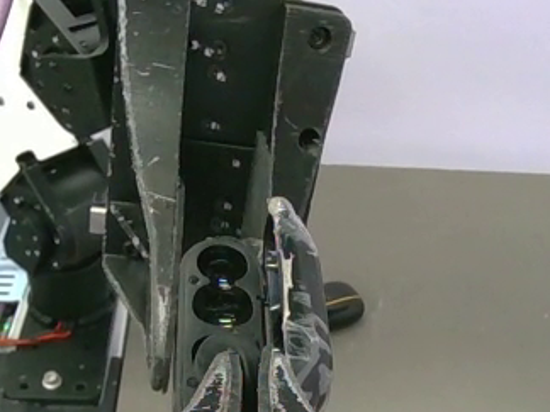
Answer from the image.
The camera is separated from point x=452, y=31 by 754mm.
Comparing how far point x=68, y=243 and point x=258, y=4 are from the camera, the farther is point x=68, y=243.
The extra depth of point x=515, y=384 over point x=292, y=222 is 346mm.
Point x=121, y=290 sits 233mm from the camera.
The z-distance from the camera to point x=289, y=39 is 217mm.
The Euclidean distance from point x=515, y=384 to point x=68, y=243 measures 363mm.
As the crow flies, point x=121, y=290 to point x=292, y=222 is 83mm.
The distance of point x=258, y=4 from point x=289, y=39 is about 16mm.
